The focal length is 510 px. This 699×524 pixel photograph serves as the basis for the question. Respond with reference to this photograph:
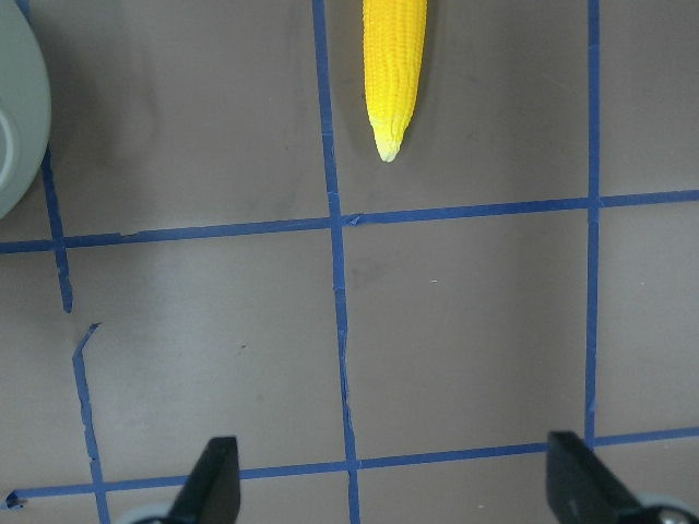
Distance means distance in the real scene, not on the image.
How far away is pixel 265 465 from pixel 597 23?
50.3 cm

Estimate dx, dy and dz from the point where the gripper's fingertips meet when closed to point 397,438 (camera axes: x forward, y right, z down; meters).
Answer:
(0.334, 0.032, 0.113)

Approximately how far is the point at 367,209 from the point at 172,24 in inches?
8.80

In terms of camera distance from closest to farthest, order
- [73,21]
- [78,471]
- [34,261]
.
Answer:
[73,21]
[34,261]
[78,471]

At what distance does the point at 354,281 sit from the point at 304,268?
0.155 ft

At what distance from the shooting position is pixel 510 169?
1.491 ft

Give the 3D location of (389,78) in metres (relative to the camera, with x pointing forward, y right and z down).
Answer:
(0.397, 0.030, -0.145)

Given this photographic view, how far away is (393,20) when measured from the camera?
0.388m

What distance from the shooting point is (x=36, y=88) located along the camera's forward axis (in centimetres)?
38.8

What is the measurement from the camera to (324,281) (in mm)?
463

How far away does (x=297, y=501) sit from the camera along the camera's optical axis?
0.500 meters

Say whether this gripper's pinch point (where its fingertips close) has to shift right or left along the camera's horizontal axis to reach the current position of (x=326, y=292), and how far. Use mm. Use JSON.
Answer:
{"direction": "left", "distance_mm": 35}

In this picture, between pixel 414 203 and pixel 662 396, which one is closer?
pixel 414 203

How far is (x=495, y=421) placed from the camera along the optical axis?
19.55 inches

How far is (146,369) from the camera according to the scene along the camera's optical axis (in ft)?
1.539

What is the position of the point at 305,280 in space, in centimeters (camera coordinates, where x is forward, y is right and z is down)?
(46.2, -4.2, 1.5)

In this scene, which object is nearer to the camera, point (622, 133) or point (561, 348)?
point (622, 133)

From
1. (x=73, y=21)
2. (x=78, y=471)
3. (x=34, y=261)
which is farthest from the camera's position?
(x=78, y=471)

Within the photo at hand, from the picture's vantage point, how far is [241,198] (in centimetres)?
44.6

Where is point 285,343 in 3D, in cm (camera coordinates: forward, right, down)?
(47.1, -6.1, 7.4)

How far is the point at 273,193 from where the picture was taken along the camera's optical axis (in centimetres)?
44.7

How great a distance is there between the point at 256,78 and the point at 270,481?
1.236 ft

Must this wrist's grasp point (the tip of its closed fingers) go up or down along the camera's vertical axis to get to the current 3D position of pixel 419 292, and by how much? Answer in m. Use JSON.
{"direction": "up", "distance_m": 0.031}

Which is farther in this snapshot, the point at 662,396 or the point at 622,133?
the point at 662,396

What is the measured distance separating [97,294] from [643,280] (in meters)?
0.505

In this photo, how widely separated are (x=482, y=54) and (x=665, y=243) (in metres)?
0.247

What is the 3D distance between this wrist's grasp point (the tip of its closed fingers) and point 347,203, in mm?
313
